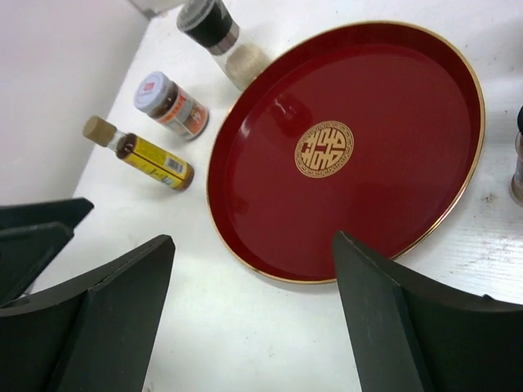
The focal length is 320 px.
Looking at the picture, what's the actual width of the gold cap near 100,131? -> About 4 centimetres
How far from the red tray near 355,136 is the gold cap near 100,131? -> About 29 centimetres
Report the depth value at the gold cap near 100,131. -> About 37 centimetres
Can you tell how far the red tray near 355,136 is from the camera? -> About 34 centimetres
